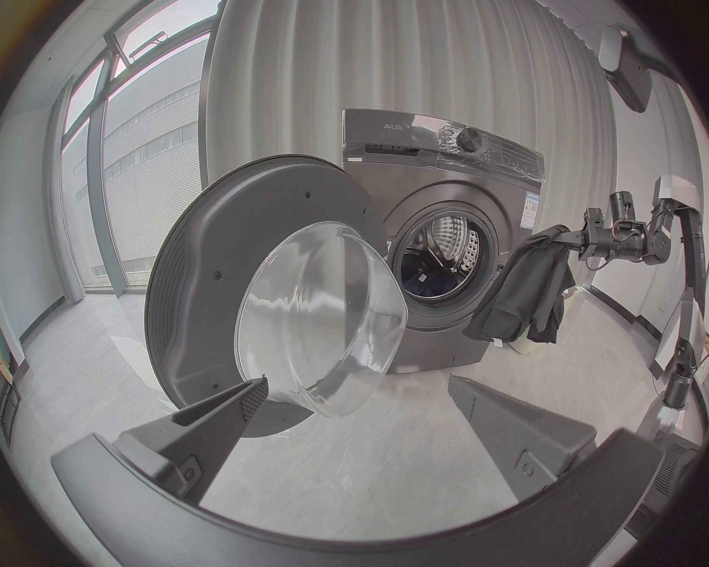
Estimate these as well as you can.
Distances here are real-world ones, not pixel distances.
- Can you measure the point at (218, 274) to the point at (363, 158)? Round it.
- 38 centimetres
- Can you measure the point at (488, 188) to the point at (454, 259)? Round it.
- 44 centimetres
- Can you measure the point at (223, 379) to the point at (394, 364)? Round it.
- 62 centimetres
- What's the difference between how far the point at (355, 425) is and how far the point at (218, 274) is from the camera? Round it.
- 39 centimetres
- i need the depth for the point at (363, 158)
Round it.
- 37 centimetres
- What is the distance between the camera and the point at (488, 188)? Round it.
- 40 centimetres
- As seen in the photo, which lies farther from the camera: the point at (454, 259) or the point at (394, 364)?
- the point at (454, 259)
